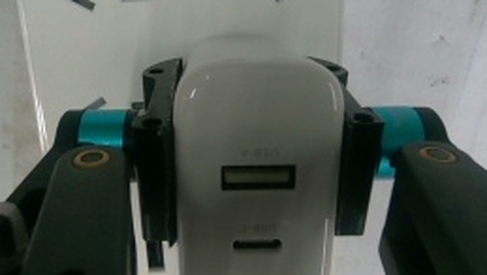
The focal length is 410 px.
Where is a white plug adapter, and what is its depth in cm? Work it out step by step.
Pixel: (260, 98)
Edge pixels: (177, 177), (337, 177)
Size in pixels = 337 − 177 = 160 px
Actual size ≈ 2.9 cm
Distance = focal length × actual size ÷ size in pixels = 410 × 2.9 ÷ 160 = 7.4 cm
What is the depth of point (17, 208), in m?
0.065
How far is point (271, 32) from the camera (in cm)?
11.0
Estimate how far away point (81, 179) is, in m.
0.063
